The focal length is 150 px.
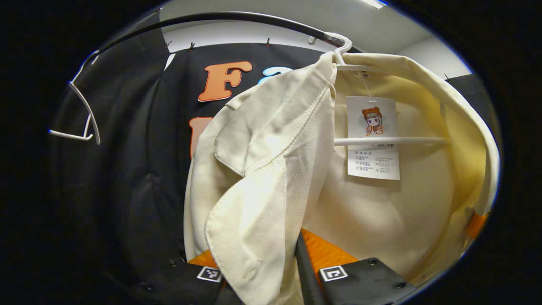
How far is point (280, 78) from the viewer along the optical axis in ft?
0.444

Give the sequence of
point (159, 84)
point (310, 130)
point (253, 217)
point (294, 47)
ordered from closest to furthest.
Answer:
point (253, 217)
point (310, 130)
point (159, 84)
point (294, 47)

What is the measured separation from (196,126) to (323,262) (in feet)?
2.195

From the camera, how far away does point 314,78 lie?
0.109 m

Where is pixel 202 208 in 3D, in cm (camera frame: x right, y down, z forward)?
(-6.7, 6.2, 12.8)

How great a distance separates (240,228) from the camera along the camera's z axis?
73mm

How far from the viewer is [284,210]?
0.095 m

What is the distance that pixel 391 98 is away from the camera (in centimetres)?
10.4

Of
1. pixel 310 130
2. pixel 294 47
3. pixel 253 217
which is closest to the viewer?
pixel 253 217

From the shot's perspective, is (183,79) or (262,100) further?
(183,79)

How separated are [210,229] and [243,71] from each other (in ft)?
2.639

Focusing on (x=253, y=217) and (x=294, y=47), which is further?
(x=294, y=47)

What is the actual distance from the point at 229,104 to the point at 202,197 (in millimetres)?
123

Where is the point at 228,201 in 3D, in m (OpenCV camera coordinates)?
(-0.023, 0.030, 0.077)

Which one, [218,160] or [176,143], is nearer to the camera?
[218,160]

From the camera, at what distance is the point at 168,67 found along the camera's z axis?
64.3cm

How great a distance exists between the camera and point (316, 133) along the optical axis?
0.336 ft

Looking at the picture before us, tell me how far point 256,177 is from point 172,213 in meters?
0.775

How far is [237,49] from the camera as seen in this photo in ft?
2.365

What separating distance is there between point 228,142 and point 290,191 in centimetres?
7.8

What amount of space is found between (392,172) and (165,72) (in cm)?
109.0

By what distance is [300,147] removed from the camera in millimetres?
97

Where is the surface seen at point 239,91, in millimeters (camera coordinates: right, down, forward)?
(-146, -322, 633)
